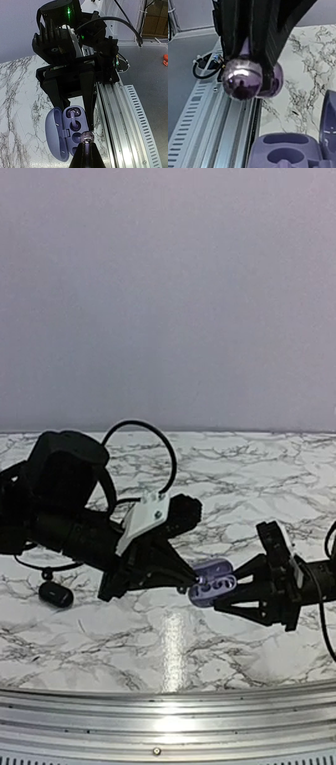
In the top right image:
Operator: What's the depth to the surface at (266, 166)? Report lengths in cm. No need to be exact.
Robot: about 9 cm
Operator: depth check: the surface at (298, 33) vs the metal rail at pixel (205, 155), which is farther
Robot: the surface at (298, 33)
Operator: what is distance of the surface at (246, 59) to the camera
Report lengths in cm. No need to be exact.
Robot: about 9 cm
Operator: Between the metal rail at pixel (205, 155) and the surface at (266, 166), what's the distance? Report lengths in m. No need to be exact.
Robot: about 0.31 m
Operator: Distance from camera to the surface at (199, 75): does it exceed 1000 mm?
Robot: nope
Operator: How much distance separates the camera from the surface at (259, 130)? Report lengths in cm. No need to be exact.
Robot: about 40 cm
